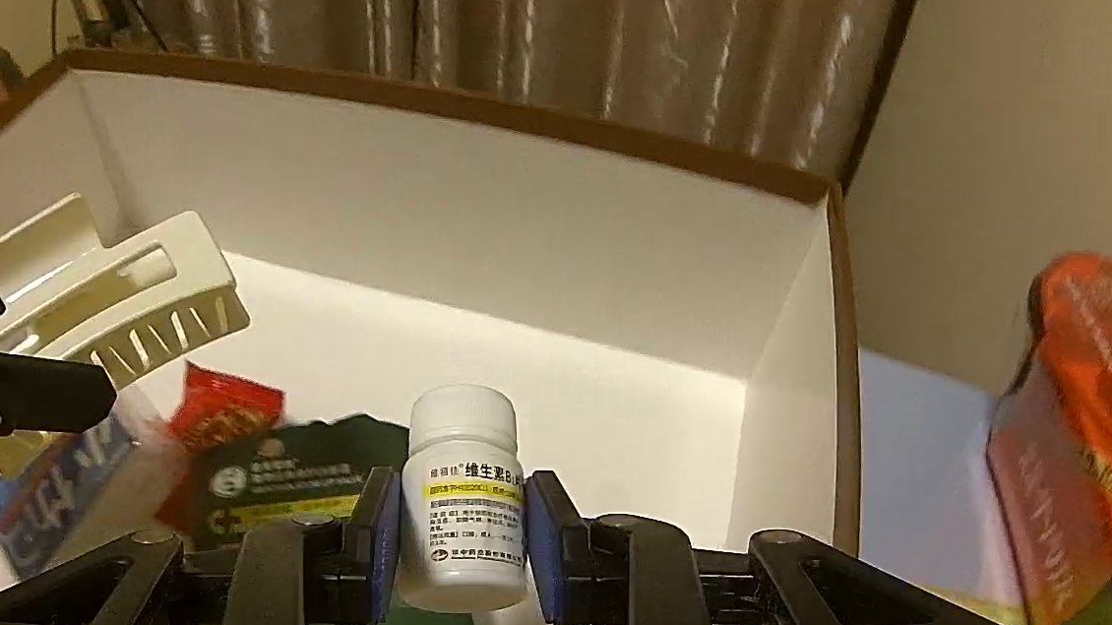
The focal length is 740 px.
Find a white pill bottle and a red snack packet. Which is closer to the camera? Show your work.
White pill bottle: at (464, 498), depth ~ 12.8 cm
Red snack packet: at (221, 409), depth ~ 26.0 cm
Depths: 12.8 < 26.0
Closer to the camera: white pill bottle
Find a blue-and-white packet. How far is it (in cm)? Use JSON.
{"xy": [64, 498], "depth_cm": 21.7}
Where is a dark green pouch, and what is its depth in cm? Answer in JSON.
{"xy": [310, 478], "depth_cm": 23.5}
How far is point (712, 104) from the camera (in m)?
1.145
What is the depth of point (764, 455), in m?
0.244
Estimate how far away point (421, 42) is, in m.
1.246
